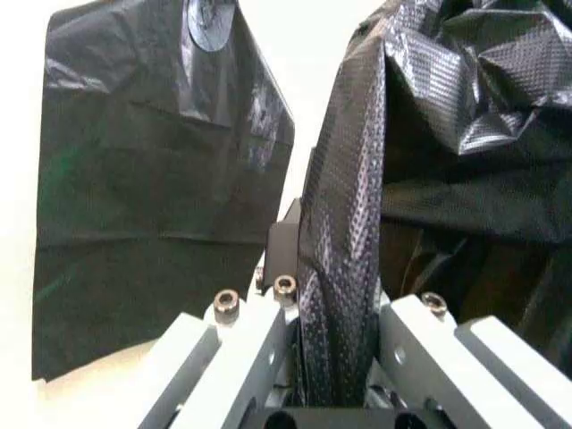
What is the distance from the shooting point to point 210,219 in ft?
1.320

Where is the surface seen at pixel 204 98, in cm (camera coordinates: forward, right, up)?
(36.1, -10.1, 11.1)

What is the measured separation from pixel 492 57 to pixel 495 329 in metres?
0.071

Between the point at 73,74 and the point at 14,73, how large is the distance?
5.8cm

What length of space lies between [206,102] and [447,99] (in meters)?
0.319

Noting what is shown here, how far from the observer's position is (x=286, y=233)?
4.70 inches

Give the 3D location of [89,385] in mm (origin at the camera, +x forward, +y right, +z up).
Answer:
(394, -269, -174)

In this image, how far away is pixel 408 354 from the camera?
74 millimetres

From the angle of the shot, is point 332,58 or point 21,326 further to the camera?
point 332,58

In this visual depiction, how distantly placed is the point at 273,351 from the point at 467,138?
0.274 ft

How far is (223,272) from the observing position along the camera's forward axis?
440mm

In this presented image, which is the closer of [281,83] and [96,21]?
[96,21]

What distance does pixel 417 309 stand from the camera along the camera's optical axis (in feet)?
0.256

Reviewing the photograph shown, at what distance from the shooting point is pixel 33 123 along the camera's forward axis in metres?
0.287

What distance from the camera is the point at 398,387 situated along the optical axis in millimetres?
80

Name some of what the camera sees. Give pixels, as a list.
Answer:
- bag (344,224)

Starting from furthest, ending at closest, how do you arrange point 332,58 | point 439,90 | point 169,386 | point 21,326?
point 332,58, point 21,326, point 439,90, point 169,386

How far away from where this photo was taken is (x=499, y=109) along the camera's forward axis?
10.1cm
